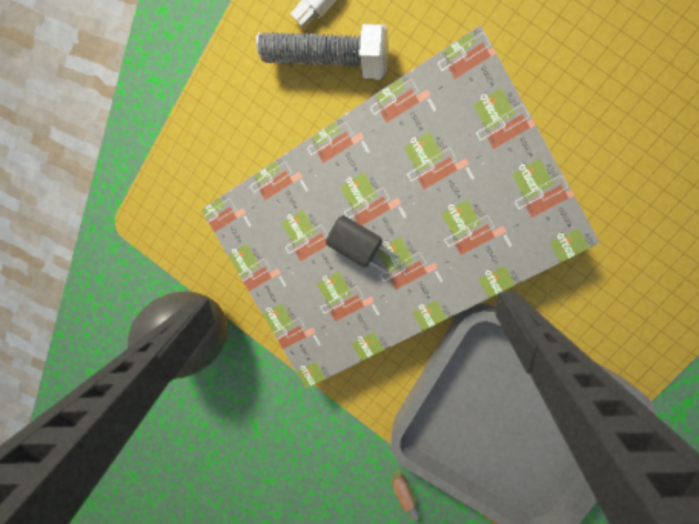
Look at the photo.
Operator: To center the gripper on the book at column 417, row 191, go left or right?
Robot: right
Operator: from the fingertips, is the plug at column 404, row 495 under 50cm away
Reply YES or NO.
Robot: YES
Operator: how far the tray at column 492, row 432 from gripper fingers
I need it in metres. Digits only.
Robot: 0.223
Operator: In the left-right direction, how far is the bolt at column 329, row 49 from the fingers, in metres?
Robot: left by 0.026
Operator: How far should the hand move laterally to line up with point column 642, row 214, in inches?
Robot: right by 7.8
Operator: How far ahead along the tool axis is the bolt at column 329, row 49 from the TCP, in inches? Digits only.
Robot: 6.7
